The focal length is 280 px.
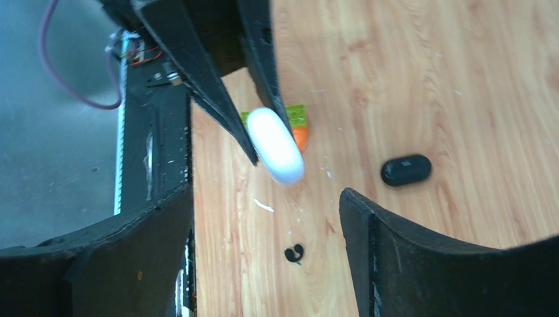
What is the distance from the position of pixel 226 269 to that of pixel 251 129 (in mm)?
298

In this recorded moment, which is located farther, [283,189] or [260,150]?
[283,189]

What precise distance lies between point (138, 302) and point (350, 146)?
0.366 m

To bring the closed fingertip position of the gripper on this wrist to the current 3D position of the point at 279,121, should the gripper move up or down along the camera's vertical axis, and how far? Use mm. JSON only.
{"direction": "up", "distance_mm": 40}

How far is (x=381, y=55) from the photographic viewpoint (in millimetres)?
437

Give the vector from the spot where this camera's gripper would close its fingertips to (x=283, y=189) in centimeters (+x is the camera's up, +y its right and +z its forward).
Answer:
(-3.1, 1.6, 27.2)

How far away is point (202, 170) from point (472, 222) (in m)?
0.390

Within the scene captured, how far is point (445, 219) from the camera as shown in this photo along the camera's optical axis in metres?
0.374

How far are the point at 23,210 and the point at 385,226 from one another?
2.081 ft

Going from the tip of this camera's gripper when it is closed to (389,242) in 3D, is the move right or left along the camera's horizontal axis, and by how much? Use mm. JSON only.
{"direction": "right", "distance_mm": 39}

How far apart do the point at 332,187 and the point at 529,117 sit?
28.3 cm

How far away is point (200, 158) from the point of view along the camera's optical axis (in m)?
0.456

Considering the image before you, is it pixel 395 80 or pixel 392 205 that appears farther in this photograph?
pixel 395 80

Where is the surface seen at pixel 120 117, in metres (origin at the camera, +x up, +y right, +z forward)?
(0.069, -0.275, 0.497)

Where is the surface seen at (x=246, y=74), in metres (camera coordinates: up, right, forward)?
(0.138, -0.050, 0.473)

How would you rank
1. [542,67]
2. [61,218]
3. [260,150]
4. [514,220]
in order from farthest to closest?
[61,218], [542,67], [514,220], [260,150]

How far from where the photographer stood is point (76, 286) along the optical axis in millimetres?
62

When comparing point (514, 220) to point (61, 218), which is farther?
point (61, 218)

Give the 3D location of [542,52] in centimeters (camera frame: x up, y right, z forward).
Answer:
(14.7, 37.5, 39.6)

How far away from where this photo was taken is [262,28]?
0.546ft

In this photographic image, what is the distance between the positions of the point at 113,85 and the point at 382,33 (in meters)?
0.476

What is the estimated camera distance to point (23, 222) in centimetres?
48.9

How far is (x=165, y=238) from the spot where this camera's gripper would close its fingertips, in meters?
0.055

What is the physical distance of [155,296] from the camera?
10.2cm

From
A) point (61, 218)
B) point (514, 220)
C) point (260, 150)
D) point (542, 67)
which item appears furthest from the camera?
point (61, 218)

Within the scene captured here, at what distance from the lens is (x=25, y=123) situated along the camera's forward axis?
53.4 centimetres

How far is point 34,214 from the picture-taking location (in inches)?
19.22
